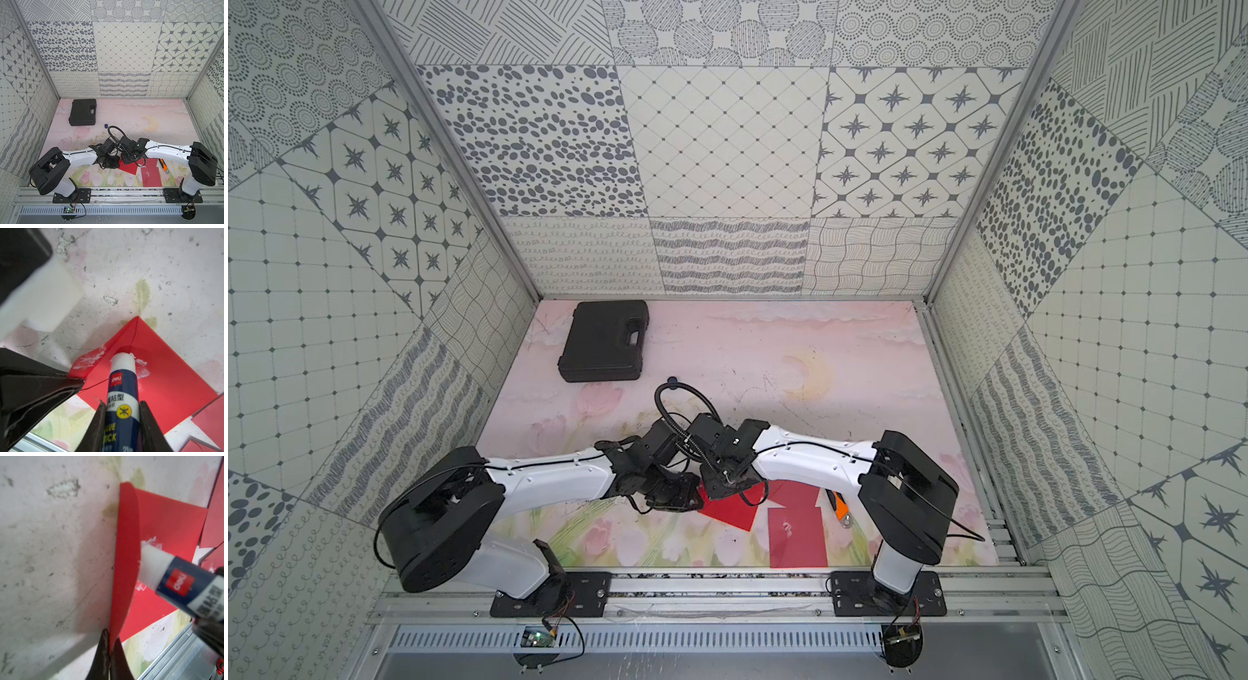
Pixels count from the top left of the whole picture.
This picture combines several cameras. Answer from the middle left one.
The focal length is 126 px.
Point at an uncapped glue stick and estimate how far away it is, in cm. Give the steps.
Pixel: (123, 383)
Opposite edges: (106, 402), (138, 402)
Apparent span = 138 - 106 = 32 px
True span ≈ 2.3 cm
Depth = focal length × true span / apparent span = 126 × 2.3 / 32 = 9.1 cm
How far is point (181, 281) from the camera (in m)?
0.11
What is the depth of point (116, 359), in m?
0.12
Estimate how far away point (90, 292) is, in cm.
12.3
